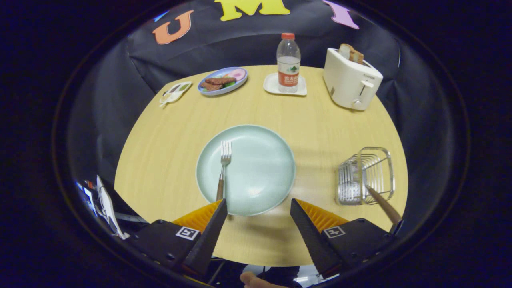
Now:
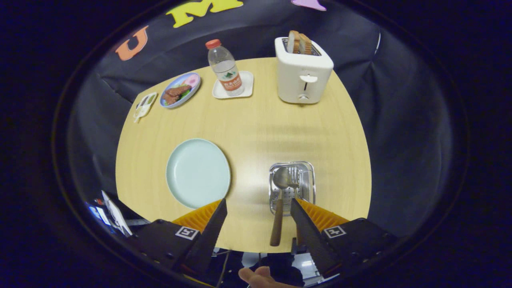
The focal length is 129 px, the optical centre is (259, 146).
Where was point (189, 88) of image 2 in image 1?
[235, 80]
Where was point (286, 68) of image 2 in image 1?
[350, 71]
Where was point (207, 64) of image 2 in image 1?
[249, 64]
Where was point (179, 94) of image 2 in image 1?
[223, 83]
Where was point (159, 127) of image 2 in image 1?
[192, 113]
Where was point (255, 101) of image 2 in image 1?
[309, 101]
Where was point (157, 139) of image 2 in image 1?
[188, 125]
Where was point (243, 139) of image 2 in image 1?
[303, 135]
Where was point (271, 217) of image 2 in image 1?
hidden
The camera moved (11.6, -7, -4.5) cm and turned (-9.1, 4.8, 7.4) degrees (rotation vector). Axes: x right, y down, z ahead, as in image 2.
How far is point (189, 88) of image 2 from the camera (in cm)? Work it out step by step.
In image 1: (235, 80)
Lens distortion: too large to triangulate
Depth ≈ 41.5 cm
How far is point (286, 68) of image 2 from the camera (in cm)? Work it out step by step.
In image 1: (350, 71)
Lens distortion: too large to triangulate
Depth ≈ 21.8 cm
